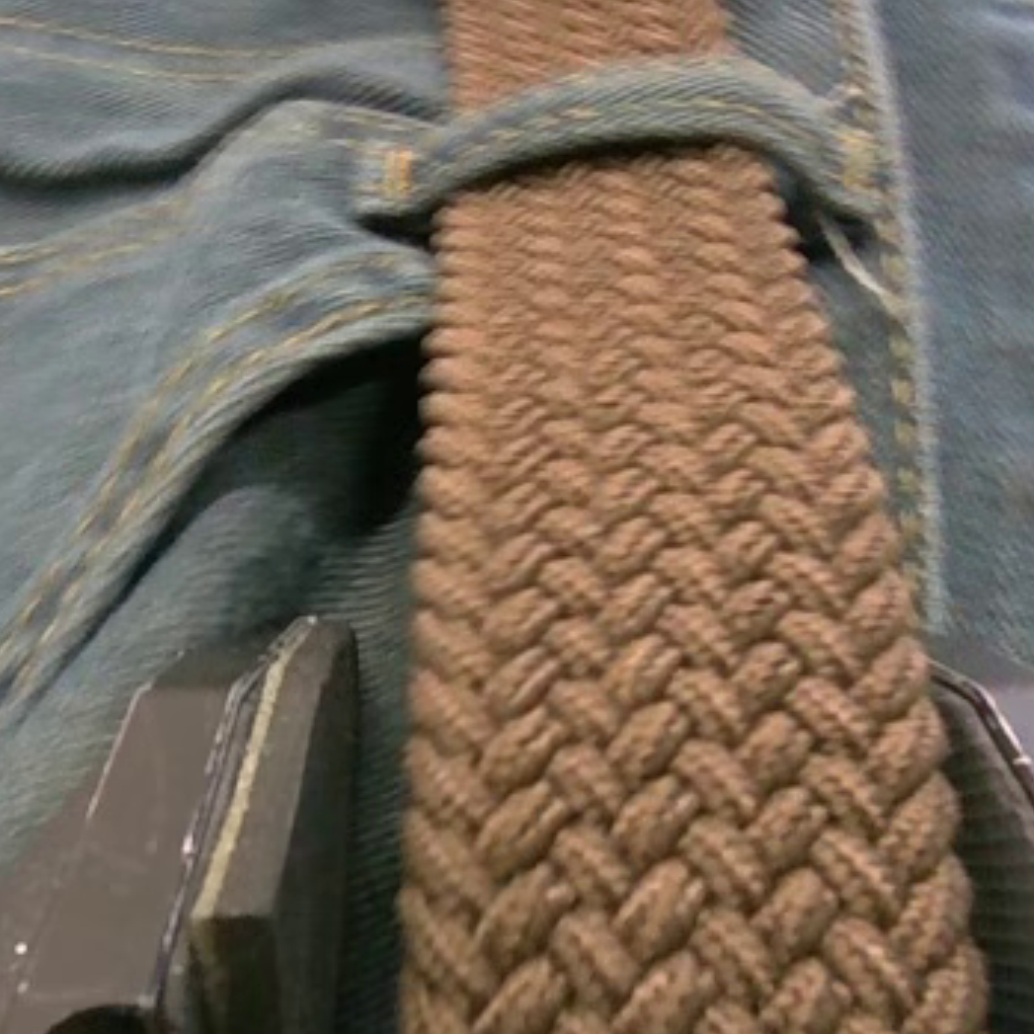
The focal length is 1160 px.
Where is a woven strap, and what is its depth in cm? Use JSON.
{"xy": [682, 919], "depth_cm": 6.0}
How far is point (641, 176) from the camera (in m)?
0.10
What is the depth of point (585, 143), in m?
0.10
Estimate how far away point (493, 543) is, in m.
0.07
